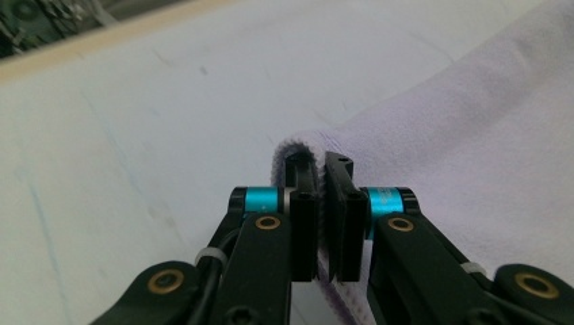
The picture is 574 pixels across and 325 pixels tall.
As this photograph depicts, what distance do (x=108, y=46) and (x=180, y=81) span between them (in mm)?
99

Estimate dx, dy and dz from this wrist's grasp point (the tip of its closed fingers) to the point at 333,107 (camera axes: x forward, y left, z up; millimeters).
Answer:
(107, -25, 49)

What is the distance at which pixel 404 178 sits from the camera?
172 mm

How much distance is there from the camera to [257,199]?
8.5 centimetres

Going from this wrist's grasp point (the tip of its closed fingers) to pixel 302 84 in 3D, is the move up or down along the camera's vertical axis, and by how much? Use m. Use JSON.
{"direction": "up", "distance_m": 0.070}

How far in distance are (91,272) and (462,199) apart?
20.8cm

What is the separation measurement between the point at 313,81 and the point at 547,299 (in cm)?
20.9

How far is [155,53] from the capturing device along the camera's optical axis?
0.270 metres

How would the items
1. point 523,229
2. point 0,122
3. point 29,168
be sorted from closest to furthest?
1. point 523,229
2. point 29,168
3. point 0,122

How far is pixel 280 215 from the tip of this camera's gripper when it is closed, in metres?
0.041

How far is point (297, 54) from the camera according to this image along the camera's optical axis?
261 mm

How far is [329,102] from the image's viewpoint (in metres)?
0.224

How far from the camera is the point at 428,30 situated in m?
0.281

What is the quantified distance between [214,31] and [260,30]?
0.150ft

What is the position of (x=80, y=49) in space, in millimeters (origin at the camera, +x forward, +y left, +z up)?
(277, 197, 108)

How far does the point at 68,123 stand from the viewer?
0.713 ft

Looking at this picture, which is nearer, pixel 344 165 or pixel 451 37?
pixel 344 165

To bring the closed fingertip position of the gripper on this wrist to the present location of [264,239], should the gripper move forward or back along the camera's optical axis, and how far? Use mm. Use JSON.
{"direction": "back", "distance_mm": 48}

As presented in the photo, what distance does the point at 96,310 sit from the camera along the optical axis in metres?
0.142

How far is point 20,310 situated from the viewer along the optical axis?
14.3cm

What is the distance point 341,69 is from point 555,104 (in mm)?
159

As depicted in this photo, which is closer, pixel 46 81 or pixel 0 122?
pixel 0 122

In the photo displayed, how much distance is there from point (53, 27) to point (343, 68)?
5.166ft

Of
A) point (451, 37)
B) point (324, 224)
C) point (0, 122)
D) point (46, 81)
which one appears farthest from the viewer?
point (451, 37)

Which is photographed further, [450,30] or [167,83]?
[450,30]

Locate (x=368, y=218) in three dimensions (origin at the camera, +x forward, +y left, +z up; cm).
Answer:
(8.1, -2.3, -1.6)

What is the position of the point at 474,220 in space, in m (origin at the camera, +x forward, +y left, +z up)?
(0.163, -0.104, -0.032)
